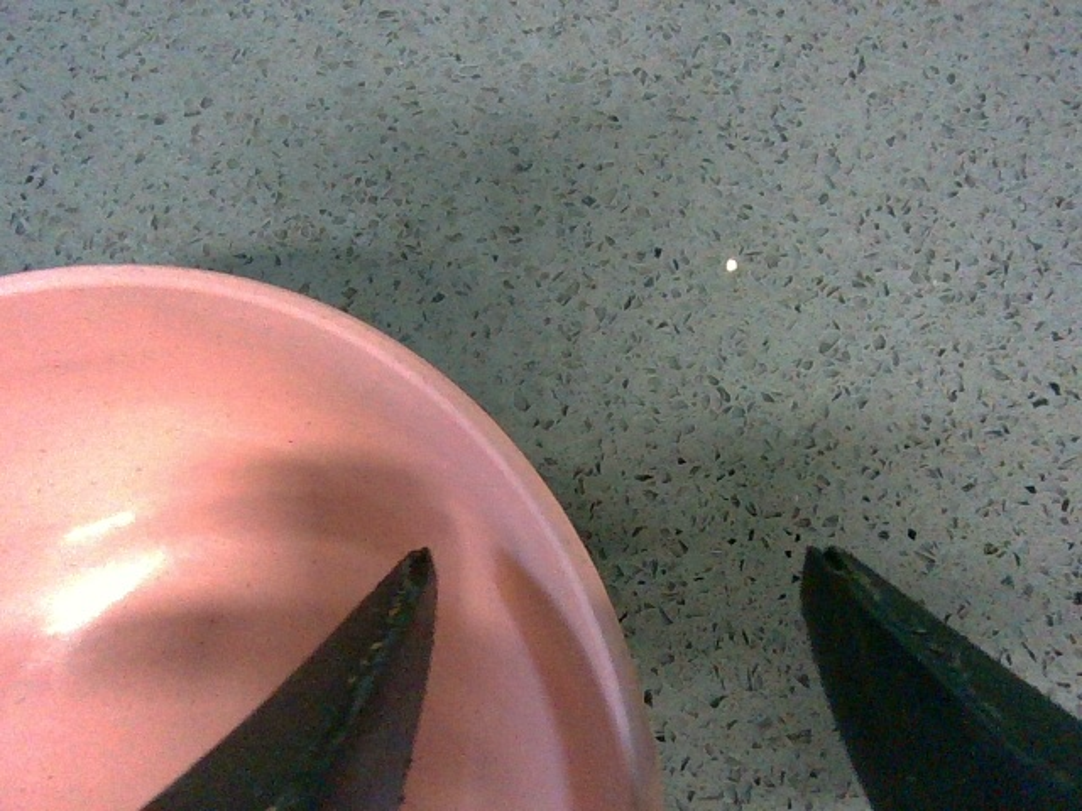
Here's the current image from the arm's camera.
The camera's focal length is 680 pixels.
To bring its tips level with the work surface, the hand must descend 32 millimeters.
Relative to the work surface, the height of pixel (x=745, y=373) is 0 millimeters.
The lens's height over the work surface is 135 millimeters.
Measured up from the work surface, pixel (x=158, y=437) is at 24 millimeters.
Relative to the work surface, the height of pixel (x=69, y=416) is 35 millimeters.
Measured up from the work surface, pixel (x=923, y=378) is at 0 millimeters.
